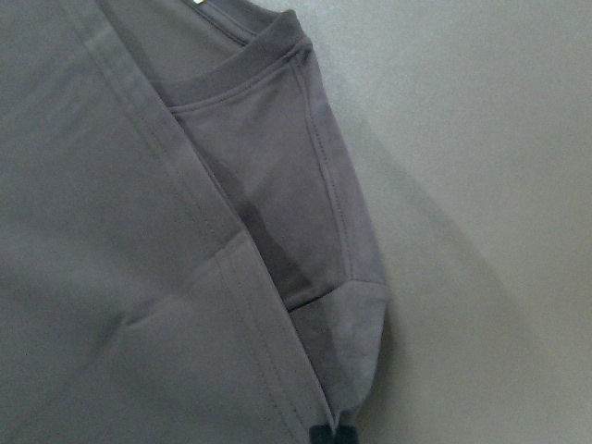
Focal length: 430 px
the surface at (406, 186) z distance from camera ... 21 centimetres
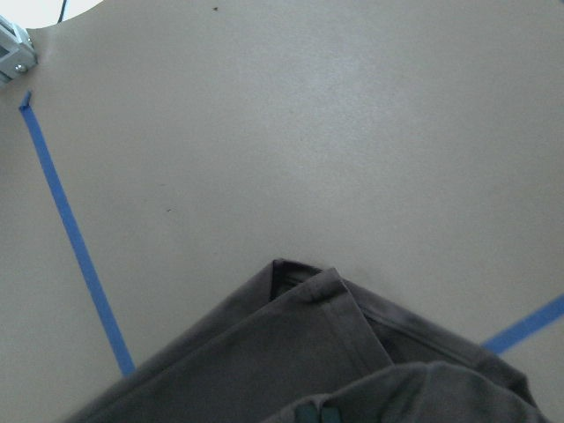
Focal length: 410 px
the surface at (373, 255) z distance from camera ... 27 centimetres
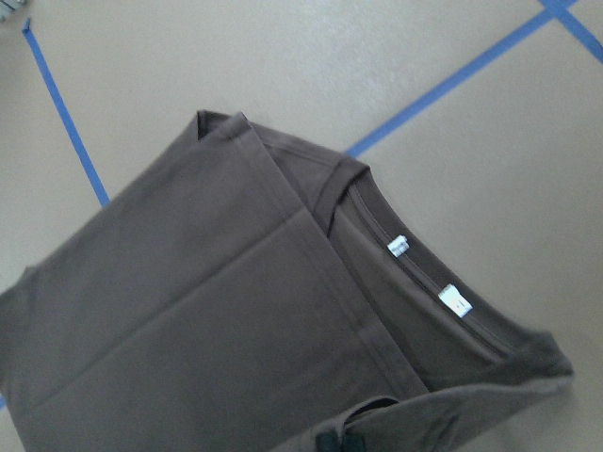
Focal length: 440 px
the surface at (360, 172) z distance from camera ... 34 centimetres
